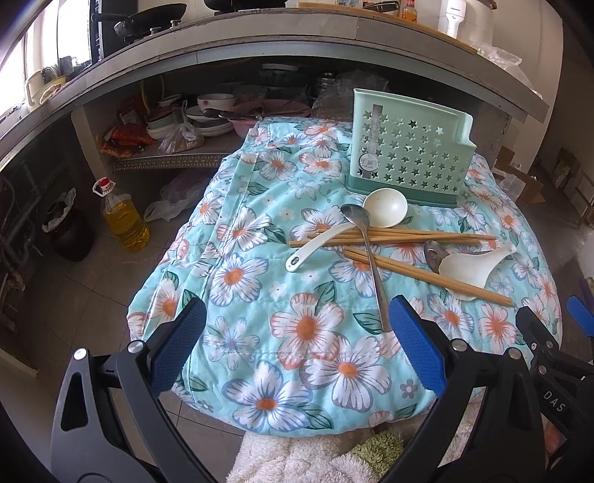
Farther one, the spot at (131, 208) or the steel spoon located at (371, 256)? It may not be in the frame, in which case answer "not visible".
The spot at (131, 208) sits farther back.

Find a white soup spoon and give the pixel. It may not be in the frame, in which case answer "not visible".
(384, 206)

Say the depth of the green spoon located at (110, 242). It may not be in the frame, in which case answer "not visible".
not visible

